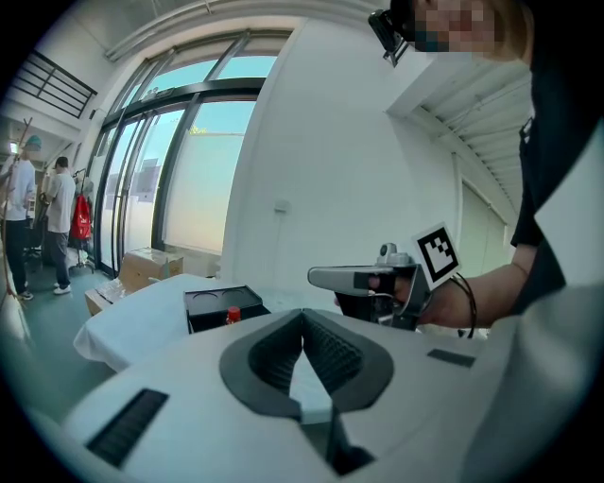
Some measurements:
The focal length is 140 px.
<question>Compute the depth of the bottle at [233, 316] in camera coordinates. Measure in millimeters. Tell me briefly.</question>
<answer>Looks like 318 millimeters.</answer>
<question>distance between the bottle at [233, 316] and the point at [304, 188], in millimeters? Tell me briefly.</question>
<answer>About 889 millimeters, straight-line.</answer>
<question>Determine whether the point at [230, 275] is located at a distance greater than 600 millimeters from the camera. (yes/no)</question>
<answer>Yes</answer>
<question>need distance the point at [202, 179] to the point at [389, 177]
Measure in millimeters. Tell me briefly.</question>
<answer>Approximately 1761 millimeters.</answer>
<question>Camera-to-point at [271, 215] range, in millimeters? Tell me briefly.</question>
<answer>Looks like 972 millimeters.</answer>
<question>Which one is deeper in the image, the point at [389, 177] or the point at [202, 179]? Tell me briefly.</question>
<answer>Probably the point at [202, 179].</answer>
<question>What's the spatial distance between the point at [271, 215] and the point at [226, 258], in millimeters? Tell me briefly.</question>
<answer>The distance is about 444 millimeters.</answer>
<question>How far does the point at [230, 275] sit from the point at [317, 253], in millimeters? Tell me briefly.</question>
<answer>650 millimeters or so.</answer>
